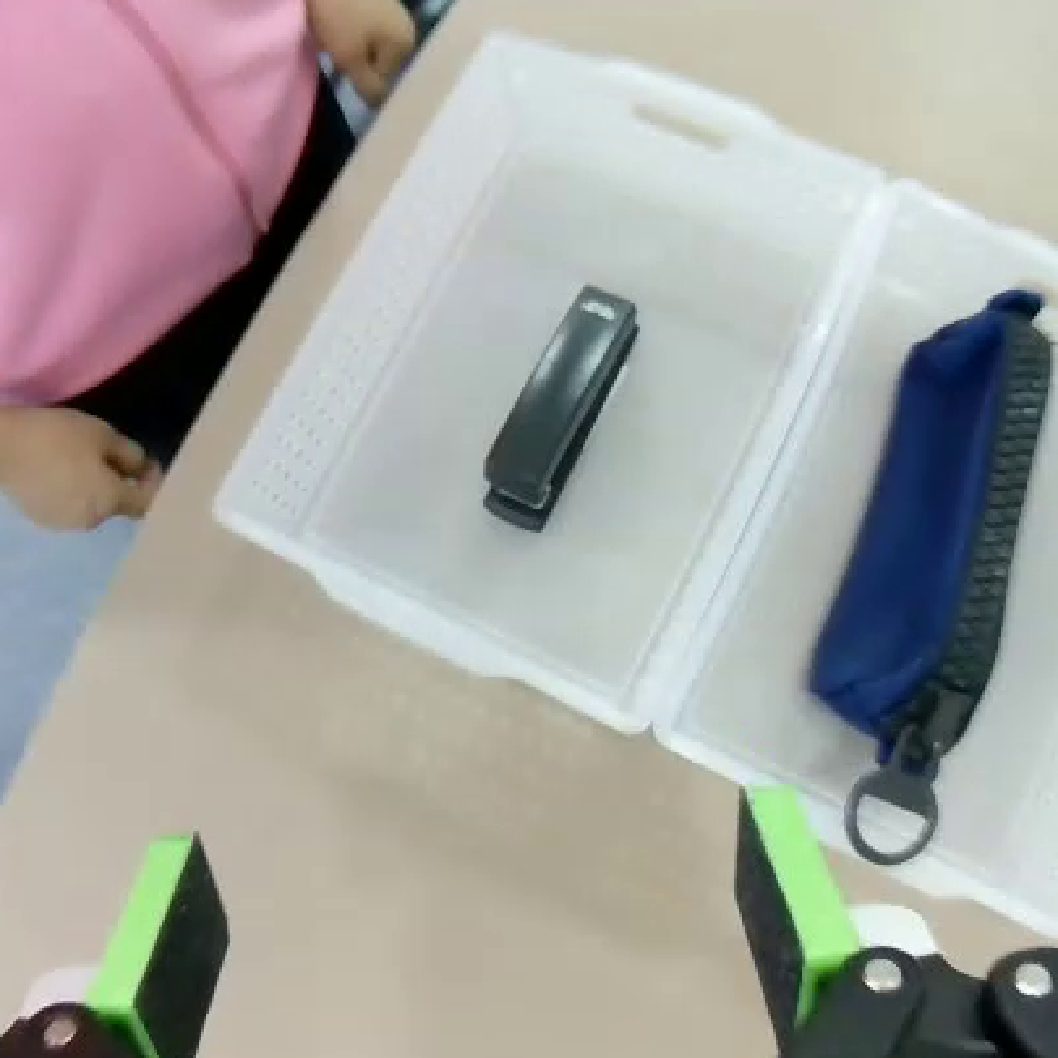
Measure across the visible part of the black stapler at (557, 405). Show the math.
Physical size ≈ 12.1 cm
Endpoints: (502, 519), (611, 296)
Size in pixels = √((611 - 502)² + (519 - 296)²) = 248 px
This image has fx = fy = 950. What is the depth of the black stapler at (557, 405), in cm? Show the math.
Distance from the camera = focal length × physical size / size in pixels = 950 × 12.1 / 248 = 46.4 cm
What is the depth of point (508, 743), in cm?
45.1
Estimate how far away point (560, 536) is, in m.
0.464
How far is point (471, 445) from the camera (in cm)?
48.1
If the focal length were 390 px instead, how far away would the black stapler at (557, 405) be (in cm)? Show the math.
Distance from the camera = focal length × physical size / size in pixels = 390 × 12.1 / 248 = 19.0 cm
